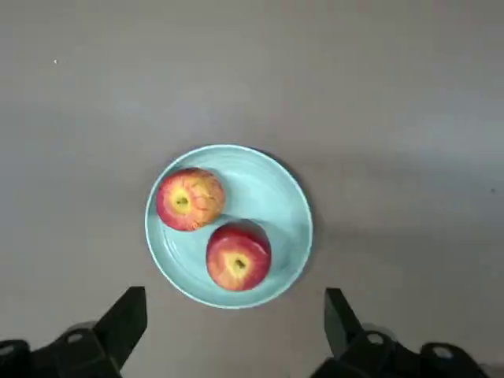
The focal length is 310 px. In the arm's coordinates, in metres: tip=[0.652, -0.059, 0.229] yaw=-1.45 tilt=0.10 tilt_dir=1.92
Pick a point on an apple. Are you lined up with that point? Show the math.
Apple: at (191, 197)
Going straight down, the gripper lands at: (267, 208)
Offset right in the image ~ -0.077 m
Offset up in the image ~ 0.021 m
Image right, in the arm's axes = (cos(yaw), sin(yaw)) = (cos(-1.45), sin(-1.45)) = (0.121, -0.993)
Image up, in the arm's axes = (-sin(yaw), cos(yaw)) = (0.993, 0.121)
Move = offset right * image right + offset up * image up = -0.077 * (0.121, -0.993) + 0.021 * (0.993, 0.121) = (0.012, 0.079) m
New position = tip + move = (0.652, -0.059) + (0.012, 0.079) = (0.664, 0.020) m
Distance to move = sqrt(0.012**2 + 0.079**2) = 0.080 m
Lined up (within 0.02 m)? 0.080 >= 0.02, so no
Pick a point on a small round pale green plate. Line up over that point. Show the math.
Small round pale green plate: at (263, 193)
Going straight down, the gripper lands at: (267, 208)
Offset right in the image ~ -0.005 m
Offset up in the image ~ 0.019 m
Image right, in the arm's axes = (cos(yaw), sin(yaw)) = (cos(-1.45), sin(-1.45)) = (0.121, -0.993)
Image up, in the arm's axes = (-sin(yaw), cos(yaw)) = (0.993, 0.121)
Move = offset right * image right + offset up * image up = -0.005 * (0.121, -0.993) + 0.019 * (0.993, 0.121) = (0.018, 0.007) m
New position = tip + move = (0.652, -0.059) + (0.018, 0.007) = (0.670, -0.052) m
Distance to move = sqrt(0.018**2 + 0.007**2) = 0.019 m
Already lined up (within 0.02 m)? 0.019 < 0.02, so yes
